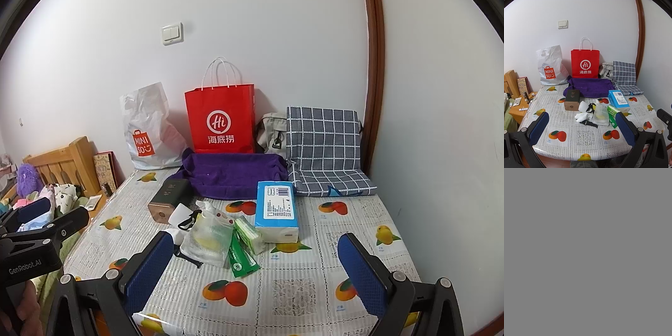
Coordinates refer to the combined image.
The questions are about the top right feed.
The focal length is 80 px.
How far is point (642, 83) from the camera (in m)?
0.710
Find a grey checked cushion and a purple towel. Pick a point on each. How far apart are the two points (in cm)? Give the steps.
Grey checked cushion: pixel (625, 76), depth ≈ 63.0 cm
Purple towel: pixel (590, 88), depth ≈ 62.0 cm
Offset across the image ≈ 33.5 cm
Depth offset = 63.0 - 62.0 = 1.0 cm
Straight-line distance = √(offset across the image² + depth offset²) = √(33.5² + 1.0²) = 33.5 cm
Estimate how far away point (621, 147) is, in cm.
24.7
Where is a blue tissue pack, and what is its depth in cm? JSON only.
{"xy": [618, 101], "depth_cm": 42.1}
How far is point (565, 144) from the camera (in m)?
0.272
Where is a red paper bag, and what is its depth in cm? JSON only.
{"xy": [585, 64], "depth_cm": 62.4}
